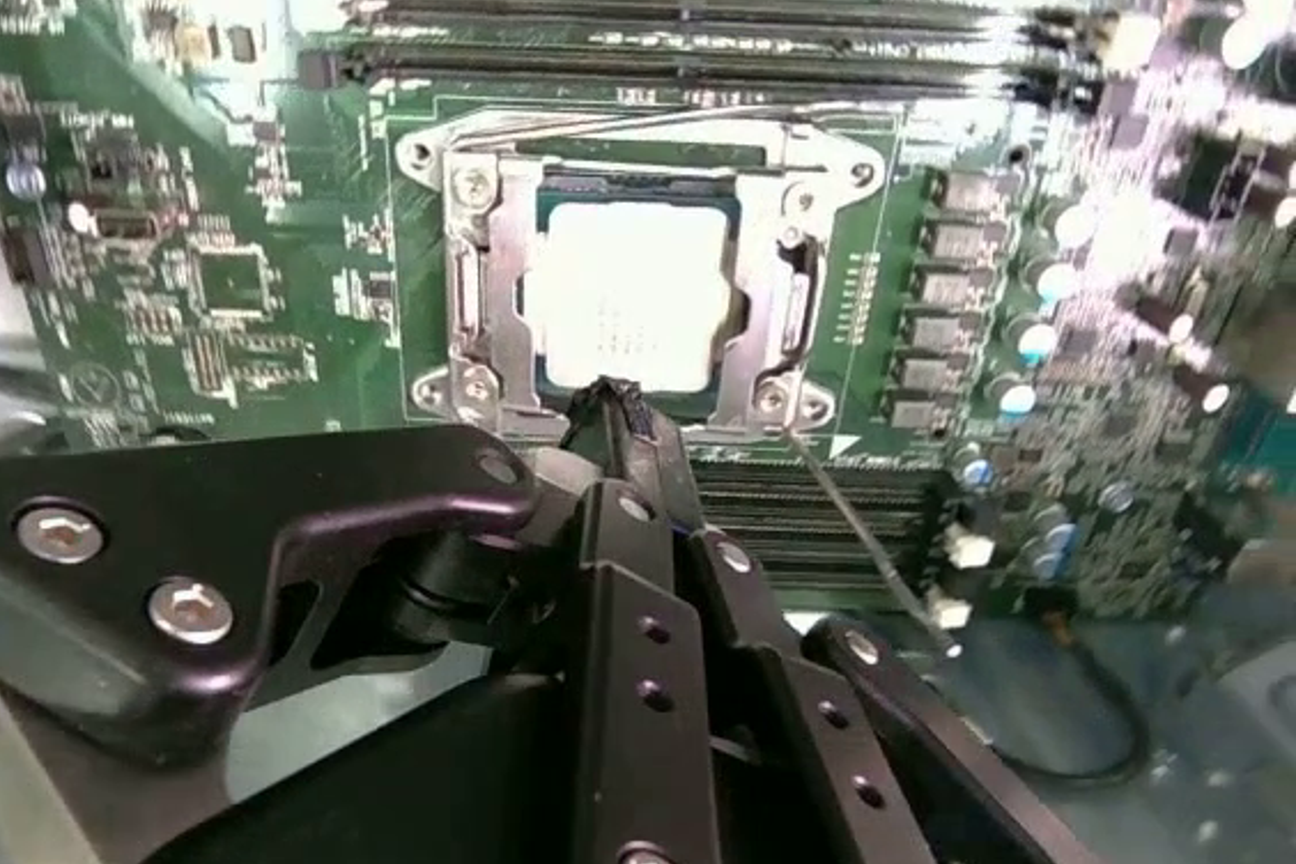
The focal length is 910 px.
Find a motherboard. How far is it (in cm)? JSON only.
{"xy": [936, 224], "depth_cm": 19.5}
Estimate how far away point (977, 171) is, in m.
0.191
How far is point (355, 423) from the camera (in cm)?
23.2
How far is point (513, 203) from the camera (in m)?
0.193
